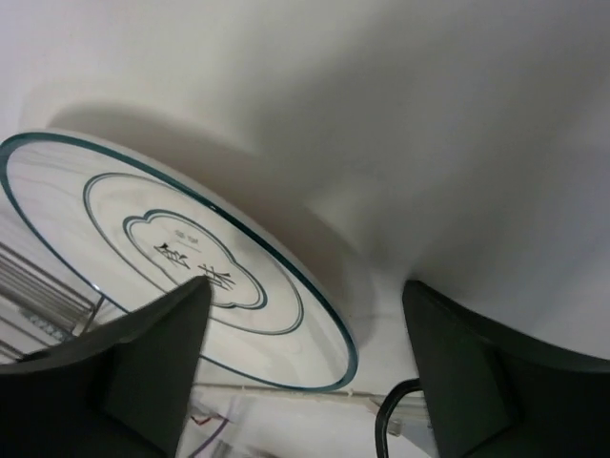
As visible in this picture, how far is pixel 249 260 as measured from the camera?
6.79 inches

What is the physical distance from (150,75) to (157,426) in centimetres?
10.3

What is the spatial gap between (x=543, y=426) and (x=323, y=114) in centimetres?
8.3

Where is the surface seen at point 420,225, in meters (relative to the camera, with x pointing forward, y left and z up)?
(0.117, -0.034, 0.003)

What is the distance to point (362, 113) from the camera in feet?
0.314

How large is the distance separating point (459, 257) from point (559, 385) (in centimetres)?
6.5

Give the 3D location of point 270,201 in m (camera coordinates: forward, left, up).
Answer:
(0.139, 0.015, 0.012)

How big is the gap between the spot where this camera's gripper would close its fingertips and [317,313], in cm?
3.4

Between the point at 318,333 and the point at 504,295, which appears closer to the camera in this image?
the point at 504,295

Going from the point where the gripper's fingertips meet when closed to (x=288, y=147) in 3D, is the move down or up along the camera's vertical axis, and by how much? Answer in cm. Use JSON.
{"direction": "up", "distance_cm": 4.8}

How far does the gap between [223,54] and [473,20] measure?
63mm

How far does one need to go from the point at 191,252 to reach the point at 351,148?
118 millimetres

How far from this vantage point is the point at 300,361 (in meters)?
0.230

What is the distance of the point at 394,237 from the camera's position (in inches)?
4.95

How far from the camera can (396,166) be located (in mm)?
104

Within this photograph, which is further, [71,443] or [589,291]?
[589,291]

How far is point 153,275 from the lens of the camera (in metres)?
0.241

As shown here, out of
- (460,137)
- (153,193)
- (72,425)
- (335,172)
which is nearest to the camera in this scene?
(72,425)

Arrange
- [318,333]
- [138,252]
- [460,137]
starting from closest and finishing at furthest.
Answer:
1. [460,137]
2. [318,333]
3. [138,252]

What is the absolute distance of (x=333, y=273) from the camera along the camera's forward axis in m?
0.158

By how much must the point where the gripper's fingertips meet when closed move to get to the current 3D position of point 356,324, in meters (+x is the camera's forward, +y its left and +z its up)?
(0.035, -0.025, -0.023)

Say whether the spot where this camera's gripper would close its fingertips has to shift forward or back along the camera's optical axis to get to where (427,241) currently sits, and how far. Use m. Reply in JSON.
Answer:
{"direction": "back", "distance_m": 0.028}

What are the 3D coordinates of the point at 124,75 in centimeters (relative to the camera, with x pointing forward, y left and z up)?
(12.2, 6.2, 5.2)

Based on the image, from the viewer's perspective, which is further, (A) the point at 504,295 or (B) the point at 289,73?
(A) the point at 504,295

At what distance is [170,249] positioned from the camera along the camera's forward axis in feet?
0.660

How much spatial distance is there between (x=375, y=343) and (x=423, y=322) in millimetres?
69

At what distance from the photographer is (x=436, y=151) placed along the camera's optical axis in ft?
0.313
